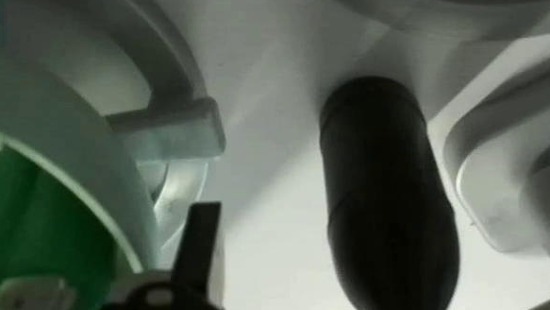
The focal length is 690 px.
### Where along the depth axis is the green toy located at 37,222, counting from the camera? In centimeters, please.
About 15.3 centimeters

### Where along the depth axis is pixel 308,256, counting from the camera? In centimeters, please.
About 24.7 centimeters

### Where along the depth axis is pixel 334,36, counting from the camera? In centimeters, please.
About 20.1 centimeters

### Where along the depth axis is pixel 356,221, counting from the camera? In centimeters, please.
About 17.0 centimeters

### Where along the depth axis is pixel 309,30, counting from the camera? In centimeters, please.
About 20.0 centimeters

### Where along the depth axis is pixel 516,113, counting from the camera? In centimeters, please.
About 19.8 centimeters

